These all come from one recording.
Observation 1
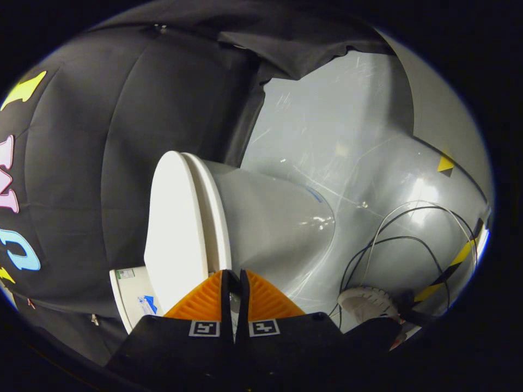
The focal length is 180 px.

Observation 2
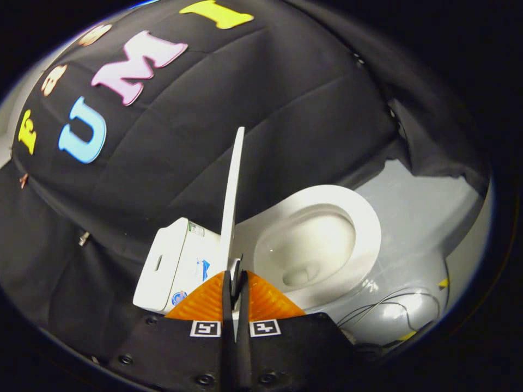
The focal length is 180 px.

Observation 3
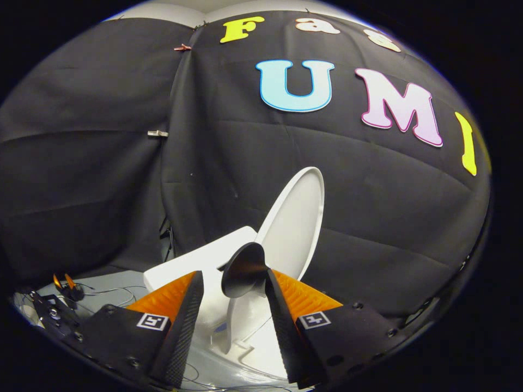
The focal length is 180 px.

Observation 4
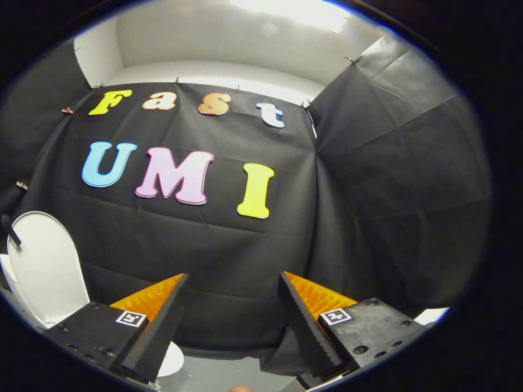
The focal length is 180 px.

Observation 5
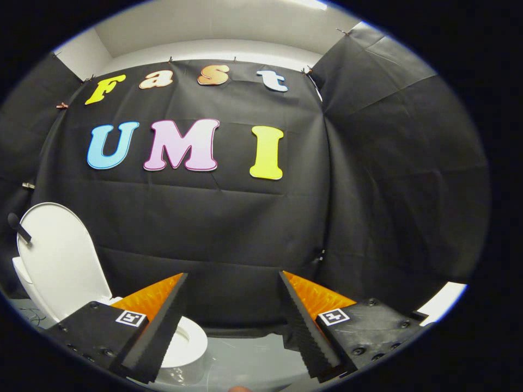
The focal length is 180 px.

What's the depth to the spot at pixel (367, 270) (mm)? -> ~613 millimeters.
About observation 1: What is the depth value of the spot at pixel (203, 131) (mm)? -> ~612 millimeters.
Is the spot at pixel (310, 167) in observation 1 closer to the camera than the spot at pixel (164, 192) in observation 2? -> Yes.
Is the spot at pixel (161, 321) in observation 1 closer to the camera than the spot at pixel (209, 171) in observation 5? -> Yes.
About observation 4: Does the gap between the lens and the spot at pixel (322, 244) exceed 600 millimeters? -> Yes.
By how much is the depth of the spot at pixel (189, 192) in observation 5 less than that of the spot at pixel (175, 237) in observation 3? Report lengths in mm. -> 247 millimeters.
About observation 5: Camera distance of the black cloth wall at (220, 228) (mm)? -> ~741 millimeters.
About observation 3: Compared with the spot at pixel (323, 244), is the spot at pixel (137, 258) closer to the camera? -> No.
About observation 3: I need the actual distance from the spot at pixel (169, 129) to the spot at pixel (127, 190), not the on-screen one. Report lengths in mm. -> ~434 millimeters.
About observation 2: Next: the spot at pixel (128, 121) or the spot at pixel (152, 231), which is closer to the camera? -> The spot at pixel (128, 121).
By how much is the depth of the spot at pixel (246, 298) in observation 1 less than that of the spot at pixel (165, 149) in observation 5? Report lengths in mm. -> 653 millimeters.
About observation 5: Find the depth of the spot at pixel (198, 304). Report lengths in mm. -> ~650 millimeters.
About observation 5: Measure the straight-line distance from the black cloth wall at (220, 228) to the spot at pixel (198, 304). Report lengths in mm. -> ~444 millimeters.
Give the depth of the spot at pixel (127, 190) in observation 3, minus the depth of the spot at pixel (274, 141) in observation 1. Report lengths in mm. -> 95 millimeters.
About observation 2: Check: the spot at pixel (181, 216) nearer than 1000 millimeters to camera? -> Yes.
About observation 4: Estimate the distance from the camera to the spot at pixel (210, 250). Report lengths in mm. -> ~725 millimeters.
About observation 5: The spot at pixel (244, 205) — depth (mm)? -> ~779 millimeters.
